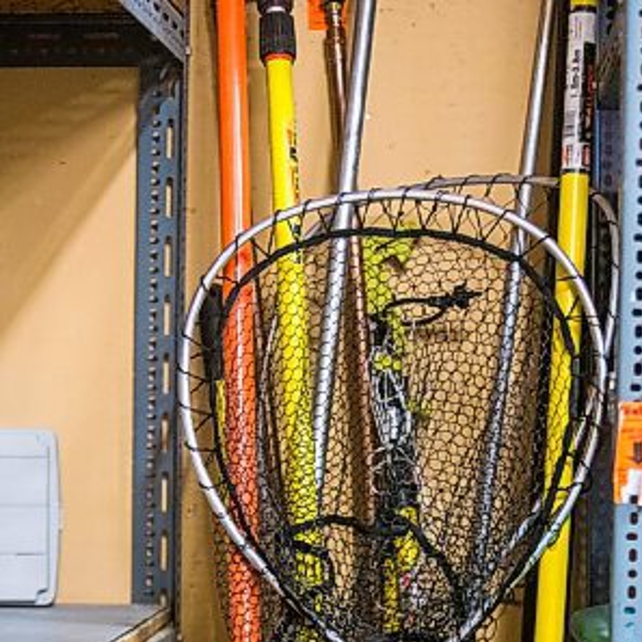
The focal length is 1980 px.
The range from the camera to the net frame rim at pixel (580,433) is 208.9 centimeters.
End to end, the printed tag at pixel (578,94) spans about 17.4 centimeters.
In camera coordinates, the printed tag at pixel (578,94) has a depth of 215.2 centimeters.
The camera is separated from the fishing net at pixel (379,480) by 216.8 centimeters.
